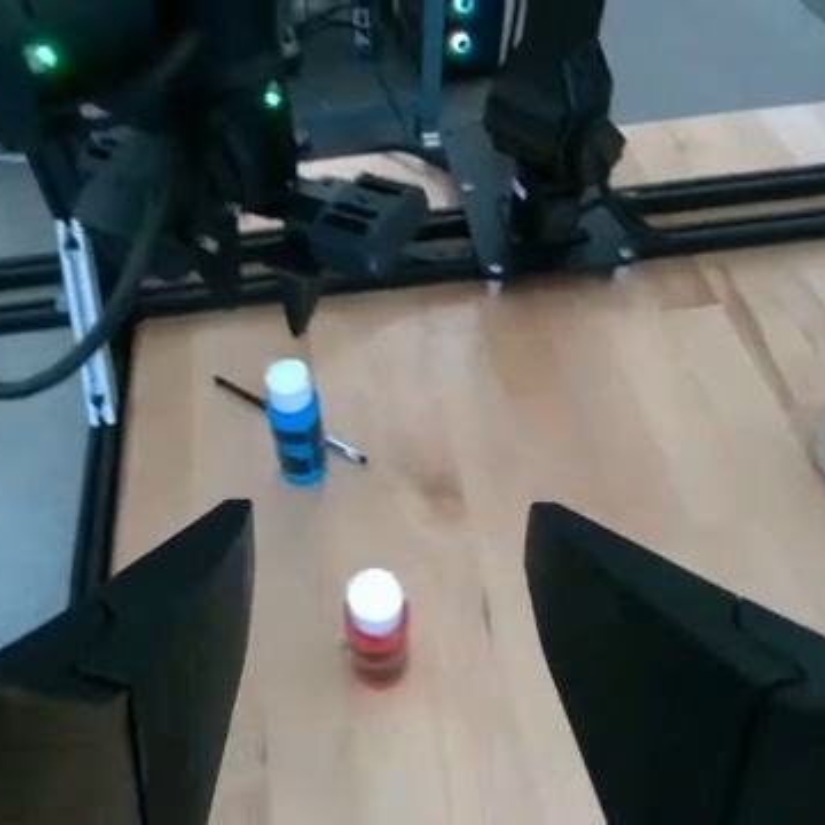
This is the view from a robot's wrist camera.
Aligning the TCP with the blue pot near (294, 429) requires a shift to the left.
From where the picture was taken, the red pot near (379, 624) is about 0.358 metres away.
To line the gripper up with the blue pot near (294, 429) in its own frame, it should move 0.032 metres left and 0.121 metres down.
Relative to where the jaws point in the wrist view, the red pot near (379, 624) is 0.168 metres down.
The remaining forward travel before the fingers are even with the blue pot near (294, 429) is 0.333 metres.
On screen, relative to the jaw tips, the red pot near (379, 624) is lower.
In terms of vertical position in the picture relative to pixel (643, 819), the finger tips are further up.
